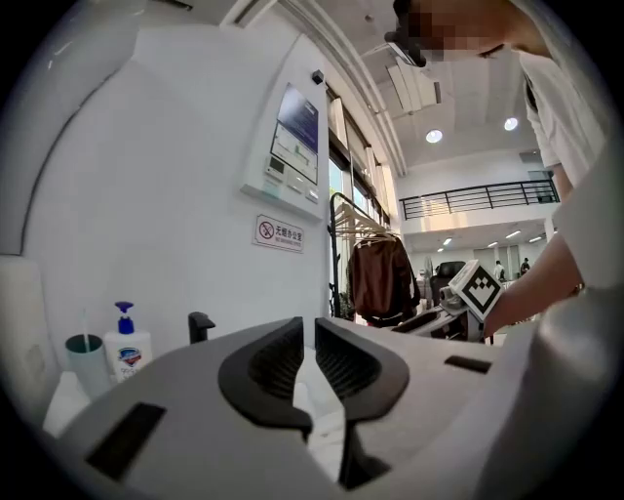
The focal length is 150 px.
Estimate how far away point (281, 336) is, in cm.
8.1
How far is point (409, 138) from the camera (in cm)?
366.1
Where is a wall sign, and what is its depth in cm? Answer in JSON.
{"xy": [274, 233], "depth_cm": 55.5}
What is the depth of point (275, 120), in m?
0.531
